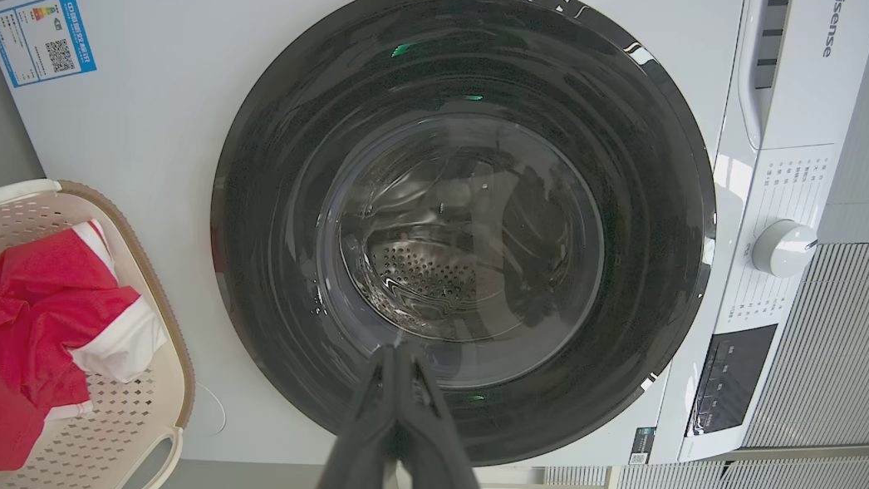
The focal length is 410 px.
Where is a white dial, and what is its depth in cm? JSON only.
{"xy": [783, 250], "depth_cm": 35.5}
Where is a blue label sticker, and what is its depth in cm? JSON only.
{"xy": [37, 30], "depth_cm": 33.6}
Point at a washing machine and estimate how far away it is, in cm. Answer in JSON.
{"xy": [498, 177], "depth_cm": 38.5}
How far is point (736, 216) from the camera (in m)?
0.35
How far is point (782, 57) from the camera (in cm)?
29.1
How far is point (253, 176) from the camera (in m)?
0.34
